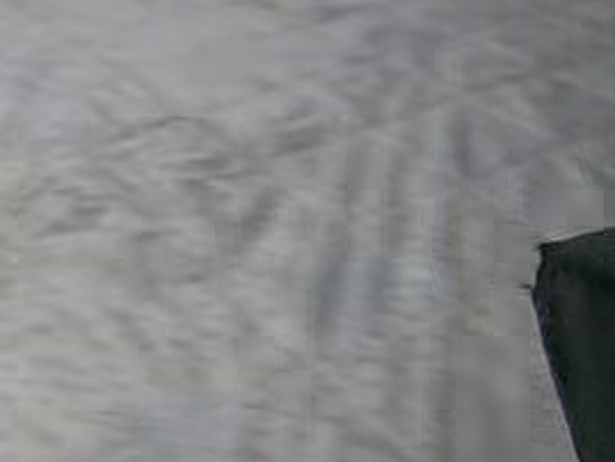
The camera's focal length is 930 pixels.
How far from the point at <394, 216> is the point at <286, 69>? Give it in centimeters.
23.2

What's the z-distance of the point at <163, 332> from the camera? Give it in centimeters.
51.2

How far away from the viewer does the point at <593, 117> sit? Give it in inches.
28.7

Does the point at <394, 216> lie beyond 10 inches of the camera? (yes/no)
Yes

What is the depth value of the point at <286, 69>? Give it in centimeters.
79.3

